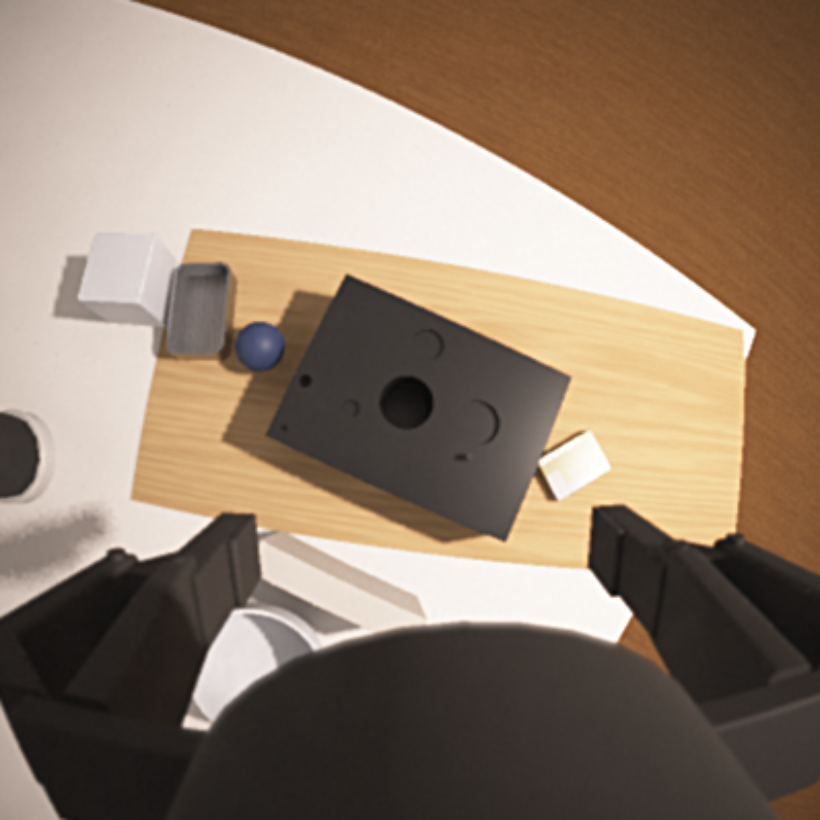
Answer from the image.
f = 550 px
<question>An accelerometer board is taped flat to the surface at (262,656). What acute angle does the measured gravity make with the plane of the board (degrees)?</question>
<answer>90°</answer>
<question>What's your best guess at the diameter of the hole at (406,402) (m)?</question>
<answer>0.041 meters</answer>
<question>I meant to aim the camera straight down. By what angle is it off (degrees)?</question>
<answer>9°</answer>
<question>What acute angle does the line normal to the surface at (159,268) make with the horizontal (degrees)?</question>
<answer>0°</answer>
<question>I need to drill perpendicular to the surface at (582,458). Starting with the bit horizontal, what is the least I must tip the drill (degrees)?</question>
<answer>90°</answer>
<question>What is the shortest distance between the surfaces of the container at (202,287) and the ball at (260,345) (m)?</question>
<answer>0.009 meters</answer>
